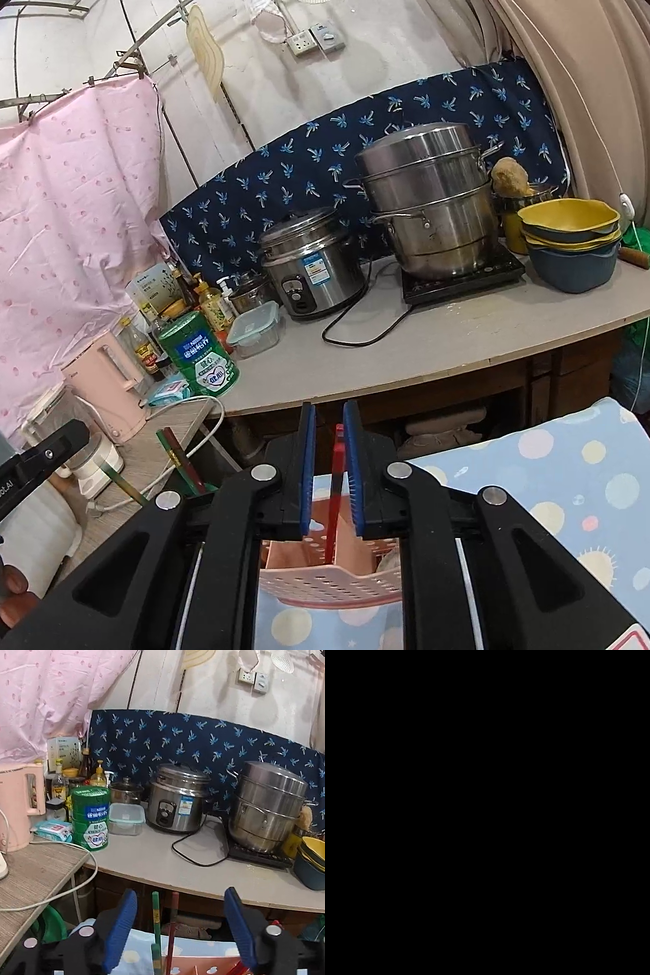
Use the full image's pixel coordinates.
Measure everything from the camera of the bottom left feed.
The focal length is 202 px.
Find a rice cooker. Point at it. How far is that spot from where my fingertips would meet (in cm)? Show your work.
Where the fingertips would meet: at (178, 891), depth ≈ 13.1 cm
Rice cooker: at (177, 799), depth ≈ 75.2 cm
Forward = object depth - fingertip depth = 75.2 - 13.1 = 62.1 cm
Right of the fingertips ≈ -0.8 cm
Down from the fingertips ≈ -18.4 cm
Total distance = √(forward² + right² + down²) = √(62.1² + (-0.8)² + (-18.4)²) = 64.8 cm
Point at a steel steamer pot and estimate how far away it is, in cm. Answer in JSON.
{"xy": [267, 806], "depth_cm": 65.2}
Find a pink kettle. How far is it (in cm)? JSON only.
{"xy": [16, 806], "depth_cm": 42.1}
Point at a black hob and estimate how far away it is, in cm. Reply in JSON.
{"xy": [258, 855], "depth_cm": 72.4}
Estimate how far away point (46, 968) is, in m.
0.06
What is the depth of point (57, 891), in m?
0.39
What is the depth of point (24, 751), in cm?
55.4
